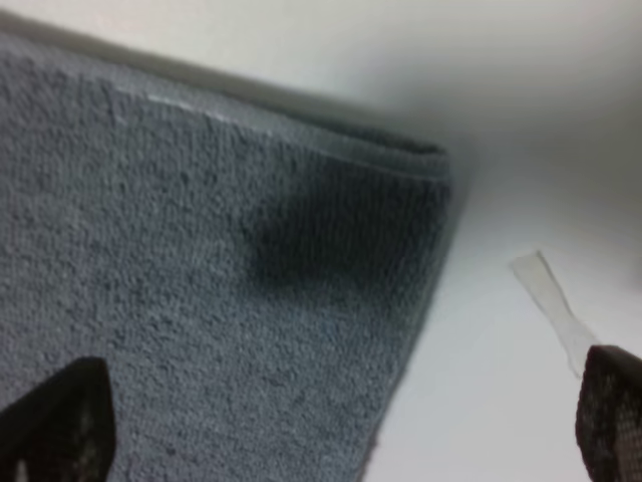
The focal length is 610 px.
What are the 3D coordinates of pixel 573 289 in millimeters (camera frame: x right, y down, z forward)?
(63, 12, 155)

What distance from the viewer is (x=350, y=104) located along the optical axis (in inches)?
5.44

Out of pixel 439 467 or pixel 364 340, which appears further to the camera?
pixel 439 467

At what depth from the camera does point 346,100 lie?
138 mm

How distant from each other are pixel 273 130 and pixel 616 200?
0.267ft

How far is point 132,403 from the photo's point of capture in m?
0.17

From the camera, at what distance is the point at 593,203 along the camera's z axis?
14.5 centimetres

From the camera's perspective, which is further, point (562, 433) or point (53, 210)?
point (562, 433)

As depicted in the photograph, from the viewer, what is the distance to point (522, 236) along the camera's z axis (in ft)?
0.49

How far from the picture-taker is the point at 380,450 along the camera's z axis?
0.18 m

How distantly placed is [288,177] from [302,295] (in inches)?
1.26

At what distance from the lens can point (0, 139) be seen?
0.14 m

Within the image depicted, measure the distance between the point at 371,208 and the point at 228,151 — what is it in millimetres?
35

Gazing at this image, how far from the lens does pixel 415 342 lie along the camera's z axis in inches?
6.48

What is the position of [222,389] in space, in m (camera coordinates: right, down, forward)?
(-0.028, 0.040, 0.169)

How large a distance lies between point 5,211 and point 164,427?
7.3cm

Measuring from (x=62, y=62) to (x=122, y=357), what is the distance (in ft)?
0.25

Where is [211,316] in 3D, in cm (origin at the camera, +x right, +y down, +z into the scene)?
(-2.9, 1.9, 15.9)

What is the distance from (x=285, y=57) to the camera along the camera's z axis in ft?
0.44

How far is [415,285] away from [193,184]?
0.06m

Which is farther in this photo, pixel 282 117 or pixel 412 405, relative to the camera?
pixel 412 405
